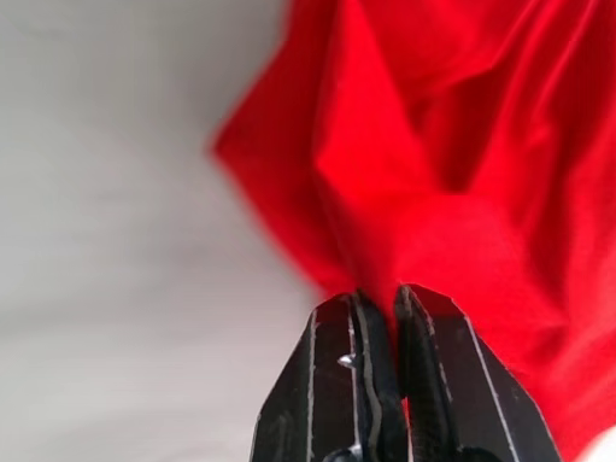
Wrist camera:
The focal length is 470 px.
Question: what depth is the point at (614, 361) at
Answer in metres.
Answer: 0.197 m, roughly.

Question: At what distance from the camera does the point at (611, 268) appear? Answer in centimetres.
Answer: I'd say 17.4 cm.

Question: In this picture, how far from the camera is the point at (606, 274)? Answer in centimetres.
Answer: Around 17.3 cm.

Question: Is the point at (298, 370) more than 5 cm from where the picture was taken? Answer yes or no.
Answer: yes

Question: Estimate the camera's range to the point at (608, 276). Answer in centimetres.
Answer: It's about 17.4 cm away.

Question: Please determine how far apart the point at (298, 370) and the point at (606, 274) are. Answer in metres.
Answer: Straight line: 0.158 m.

